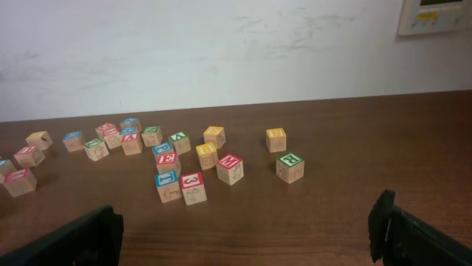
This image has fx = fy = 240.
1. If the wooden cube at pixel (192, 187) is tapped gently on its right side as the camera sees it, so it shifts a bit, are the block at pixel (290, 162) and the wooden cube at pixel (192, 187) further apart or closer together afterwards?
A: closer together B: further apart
B: further apart
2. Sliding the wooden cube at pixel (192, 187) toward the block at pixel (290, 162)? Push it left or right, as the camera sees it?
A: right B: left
A: right
